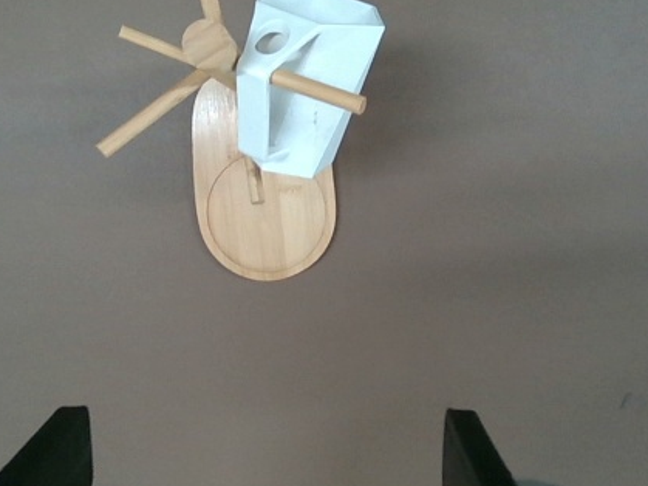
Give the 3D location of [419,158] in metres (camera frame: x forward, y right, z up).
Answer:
(0.593, 0.094, 0.084)

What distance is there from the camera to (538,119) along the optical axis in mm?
589

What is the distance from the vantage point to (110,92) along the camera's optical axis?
1.885 feet

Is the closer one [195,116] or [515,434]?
[195,116]

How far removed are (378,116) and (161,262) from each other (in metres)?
0.261

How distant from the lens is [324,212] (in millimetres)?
592

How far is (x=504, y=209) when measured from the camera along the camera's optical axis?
604 millimetres

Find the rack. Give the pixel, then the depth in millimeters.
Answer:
[265, 231], 595 millimeters

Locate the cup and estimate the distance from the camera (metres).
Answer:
[297,135], 0.366 metres

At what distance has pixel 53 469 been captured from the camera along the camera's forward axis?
0.128m

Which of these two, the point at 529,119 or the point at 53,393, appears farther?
the point at 53,393

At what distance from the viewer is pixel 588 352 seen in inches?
24.89

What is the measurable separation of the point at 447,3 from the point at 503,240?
0.782 ft

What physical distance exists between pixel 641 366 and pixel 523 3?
0.389m

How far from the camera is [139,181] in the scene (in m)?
0.591

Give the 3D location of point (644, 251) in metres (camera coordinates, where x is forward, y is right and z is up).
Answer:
(0.615, 0.324, -0.008)

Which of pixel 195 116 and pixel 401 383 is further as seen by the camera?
pixel 401 383

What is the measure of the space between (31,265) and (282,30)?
420mm

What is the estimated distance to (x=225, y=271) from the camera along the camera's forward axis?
1.998ft
